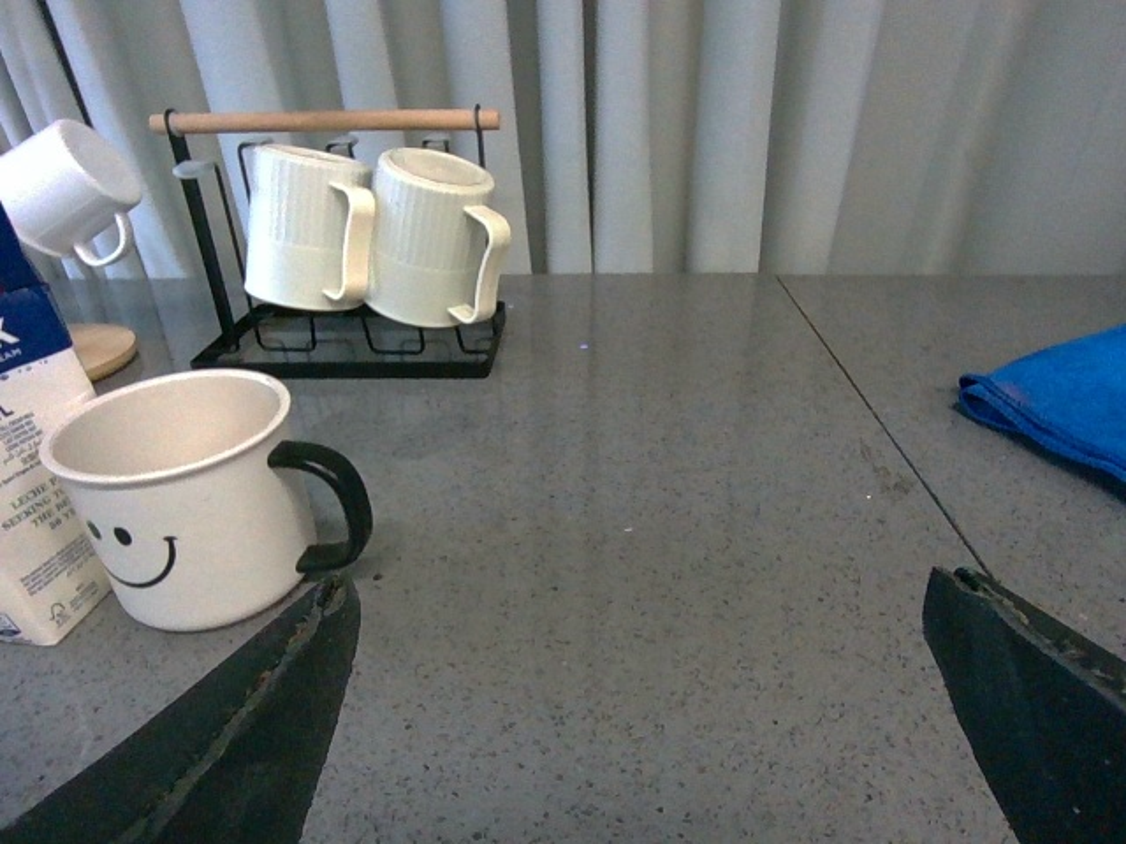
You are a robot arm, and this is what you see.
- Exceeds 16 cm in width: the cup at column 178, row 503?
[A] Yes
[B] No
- B
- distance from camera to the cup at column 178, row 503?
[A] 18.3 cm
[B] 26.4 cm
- B
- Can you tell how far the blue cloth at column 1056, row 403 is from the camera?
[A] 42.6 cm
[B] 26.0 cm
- A
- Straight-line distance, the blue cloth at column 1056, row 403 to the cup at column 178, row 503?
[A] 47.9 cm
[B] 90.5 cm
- A
